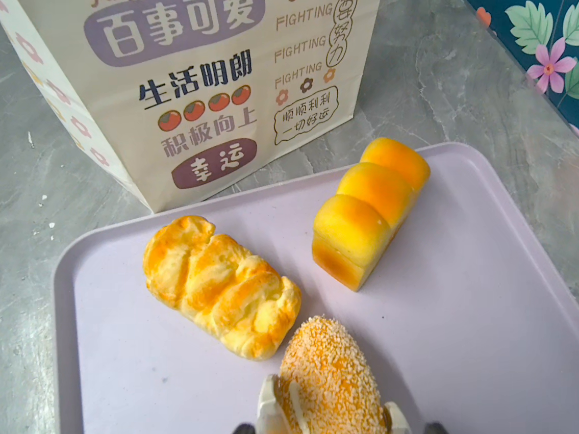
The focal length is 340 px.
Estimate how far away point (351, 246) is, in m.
0.228
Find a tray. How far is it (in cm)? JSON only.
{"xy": [486, 346], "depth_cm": 27.7}
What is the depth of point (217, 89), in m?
0.223
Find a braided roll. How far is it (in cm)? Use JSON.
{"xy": [221, 287], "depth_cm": 22.7}
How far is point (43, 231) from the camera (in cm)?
27.4
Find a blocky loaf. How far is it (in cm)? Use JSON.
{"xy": [370, 208], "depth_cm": 23.3}
